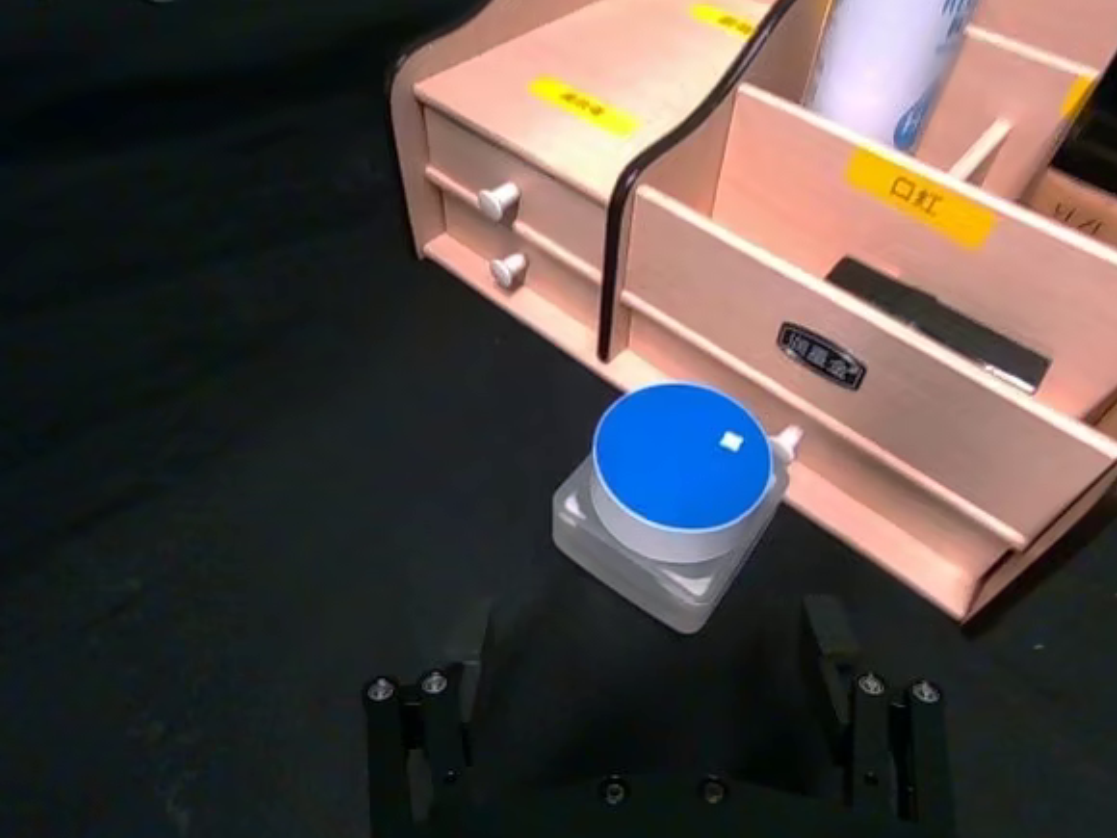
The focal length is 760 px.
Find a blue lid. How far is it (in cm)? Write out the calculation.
Position in the image: (682, 453)
Edge pixels: (594, 456), (771, 456)
Size in the image = 771 - 594 = 177 px
Actual size ≈ 5.3 cm
Distance from the camera = focal length * actual size / size in the image = 760 * 5.3 / 177 = 22.8 cm
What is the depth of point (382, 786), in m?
0.120
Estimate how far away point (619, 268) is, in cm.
27.1
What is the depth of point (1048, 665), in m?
0.244
